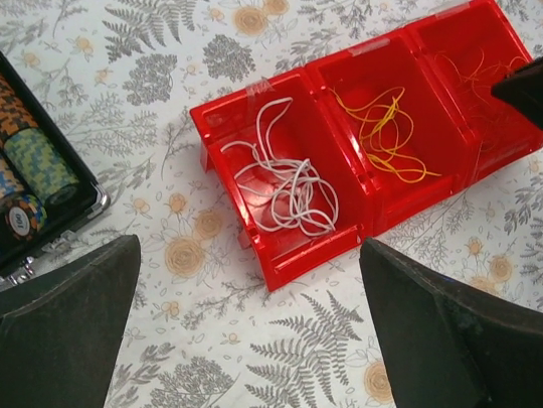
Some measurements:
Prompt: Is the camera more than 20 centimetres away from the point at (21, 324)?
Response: nope

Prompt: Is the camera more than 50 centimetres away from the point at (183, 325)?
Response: nope

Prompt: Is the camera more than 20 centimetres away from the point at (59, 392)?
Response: nope

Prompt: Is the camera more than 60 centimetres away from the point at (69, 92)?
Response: nope

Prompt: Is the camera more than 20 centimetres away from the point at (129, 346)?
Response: yep

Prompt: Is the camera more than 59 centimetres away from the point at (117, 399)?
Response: nope

